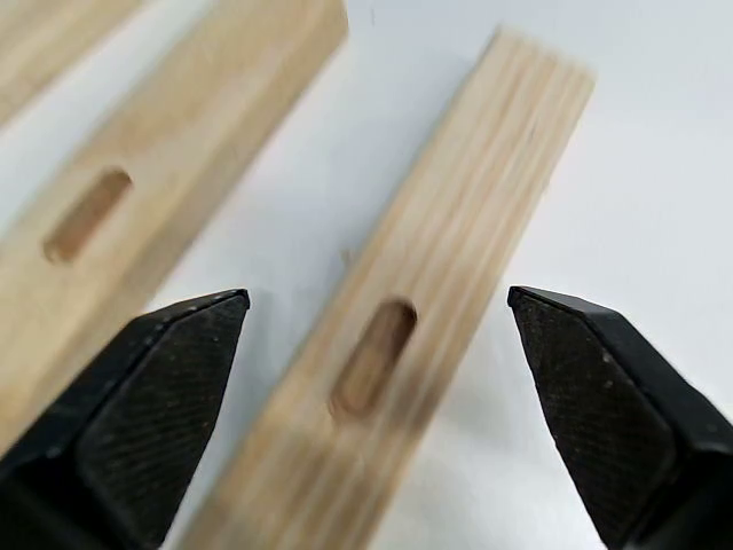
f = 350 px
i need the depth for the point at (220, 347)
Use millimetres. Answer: about 83 mm
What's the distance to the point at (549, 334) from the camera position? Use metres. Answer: about 0.081 m
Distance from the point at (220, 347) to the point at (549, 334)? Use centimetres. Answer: about 7.7 cm
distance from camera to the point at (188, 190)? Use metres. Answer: about 0.111 m
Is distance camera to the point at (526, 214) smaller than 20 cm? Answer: yes
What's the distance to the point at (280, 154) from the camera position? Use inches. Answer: about 5.2 in
